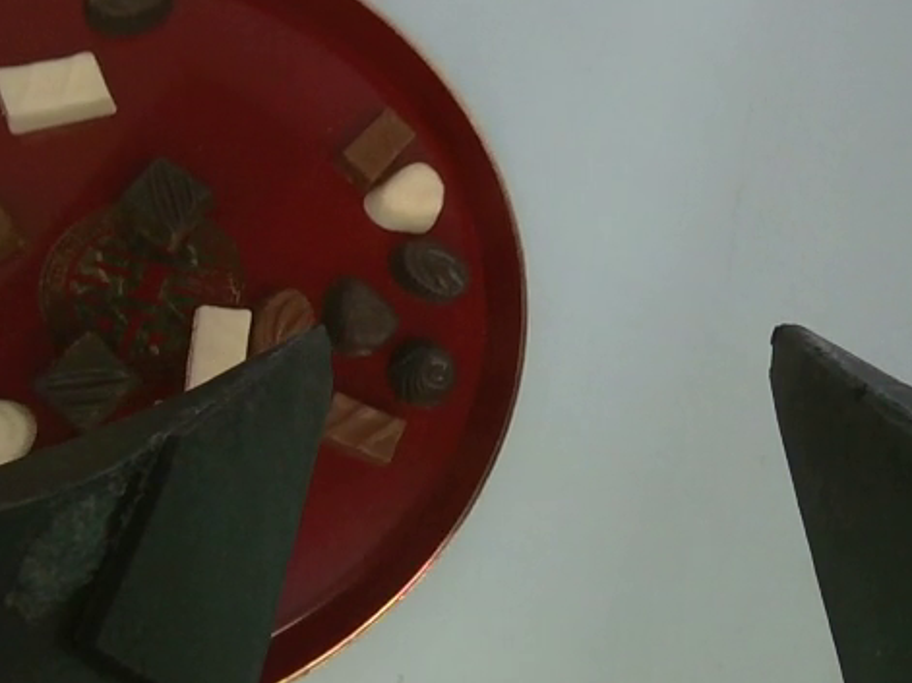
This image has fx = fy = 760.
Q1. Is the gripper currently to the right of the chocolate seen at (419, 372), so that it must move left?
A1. yes

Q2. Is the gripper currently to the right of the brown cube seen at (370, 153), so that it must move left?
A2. yes

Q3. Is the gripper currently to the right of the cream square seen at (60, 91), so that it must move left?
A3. yes

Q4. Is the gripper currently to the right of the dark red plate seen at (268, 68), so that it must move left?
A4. yes

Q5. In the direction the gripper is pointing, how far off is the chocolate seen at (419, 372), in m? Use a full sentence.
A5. In the pointing direction, the distance still to close between the jaws and the chocolate seen at (419, 372) is 0.082 metres.

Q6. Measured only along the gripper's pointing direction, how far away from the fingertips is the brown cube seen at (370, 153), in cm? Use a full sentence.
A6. In the pointing direction, the distance still to close between the jaws and the brown cube seen at (370, 153) is 16.3 centimetres.

